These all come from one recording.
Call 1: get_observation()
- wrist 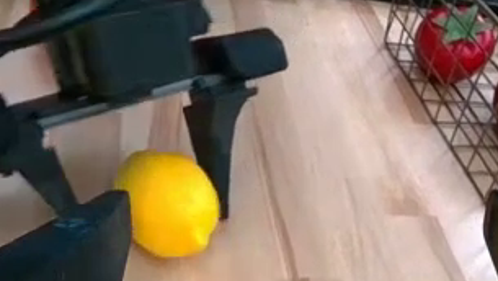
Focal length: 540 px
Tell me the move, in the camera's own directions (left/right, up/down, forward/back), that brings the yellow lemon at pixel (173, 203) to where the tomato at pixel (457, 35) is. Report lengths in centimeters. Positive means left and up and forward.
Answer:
[-21.4, 12.1, 18.8]
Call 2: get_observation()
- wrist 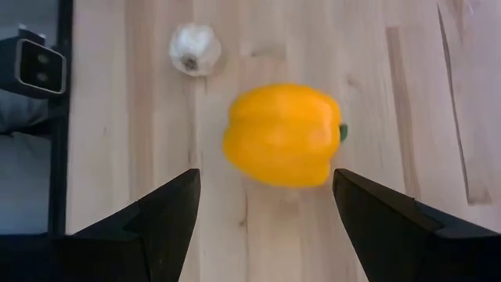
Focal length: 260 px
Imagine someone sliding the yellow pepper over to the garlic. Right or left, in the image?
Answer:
left
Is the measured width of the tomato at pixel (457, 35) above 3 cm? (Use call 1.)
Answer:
yes
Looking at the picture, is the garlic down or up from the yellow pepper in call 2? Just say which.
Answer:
up
